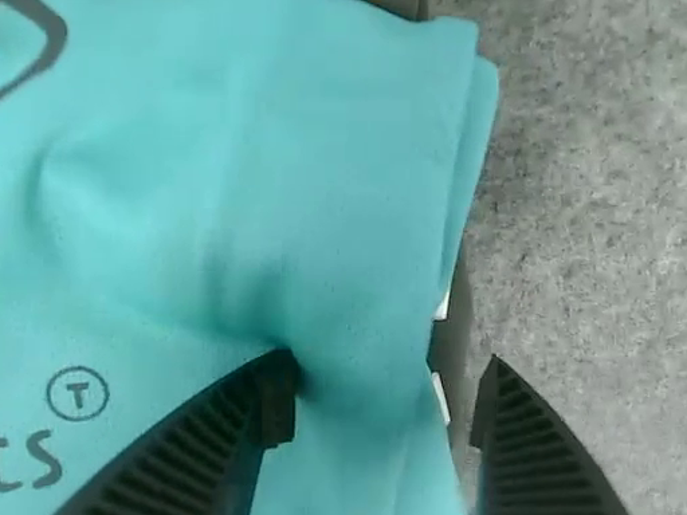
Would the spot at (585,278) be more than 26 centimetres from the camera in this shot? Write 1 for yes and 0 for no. 0
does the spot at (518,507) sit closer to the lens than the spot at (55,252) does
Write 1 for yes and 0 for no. 1
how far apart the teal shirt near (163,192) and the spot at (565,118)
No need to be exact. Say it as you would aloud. Twelve centimetres.
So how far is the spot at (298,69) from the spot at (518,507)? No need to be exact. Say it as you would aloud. Nine centimetres.
